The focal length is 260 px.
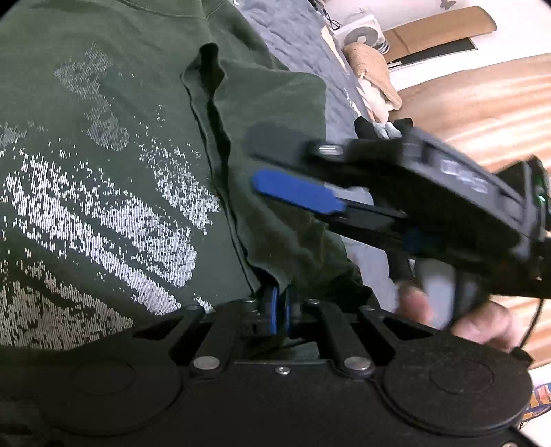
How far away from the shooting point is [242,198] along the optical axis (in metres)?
0.144

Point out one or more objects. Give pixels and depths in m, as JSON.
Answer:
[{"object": "white fan", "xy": [361, 33], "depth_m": 1.273}, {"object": "beige cloth", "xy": [372, 65], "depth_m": 1.258}, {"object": "dark green T-shirt", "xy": [103, 102], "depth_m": 0.075}]

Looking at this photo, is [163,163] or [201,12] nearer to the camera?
[163,163]

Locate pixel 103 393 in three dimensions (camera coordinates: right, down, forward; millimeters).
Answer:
(-41, 39, 39)

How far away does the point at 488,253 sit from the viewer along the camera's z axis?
0.093m

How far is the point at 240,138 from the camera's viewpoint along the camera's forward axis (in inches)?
6.00

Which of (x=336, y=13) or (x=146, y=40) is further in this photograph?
(x=336, y=13)

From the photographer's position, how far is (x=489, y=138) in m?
1.034

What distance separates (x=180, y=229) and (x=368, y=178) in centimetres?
8.1

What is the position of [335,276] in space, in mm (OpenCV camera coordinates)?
(42, 40, 201)

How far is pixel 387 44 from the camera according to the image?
4.518 ft

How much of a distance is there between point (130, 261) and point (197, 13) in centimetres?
20.0

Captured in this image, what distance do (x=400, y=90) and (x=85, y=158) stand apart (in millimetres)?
1862

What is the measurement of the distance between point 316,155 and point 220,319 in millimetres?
71

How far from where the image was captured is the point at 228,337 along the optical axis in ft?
0.237

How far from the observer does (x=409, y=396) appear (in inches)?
1.71

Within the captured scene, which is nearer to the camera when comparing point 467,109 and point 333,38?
point 333,38

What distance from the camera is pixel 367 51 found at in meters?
1.289
